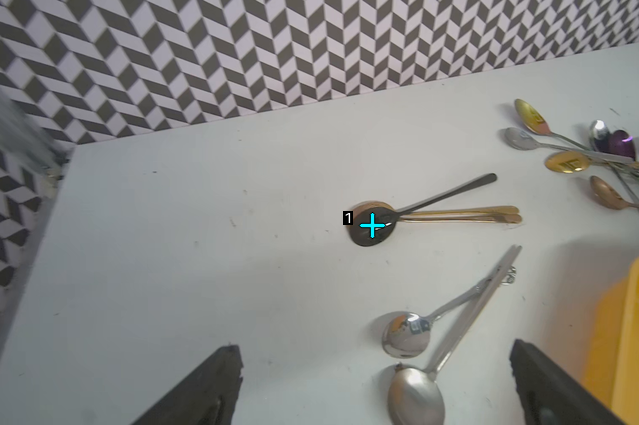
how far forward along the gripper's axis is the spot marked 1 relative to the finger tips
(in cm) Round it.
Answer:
Only counting the approach direction, the spot marked 1 is forward of the fingertip plane by 21 centimeters.
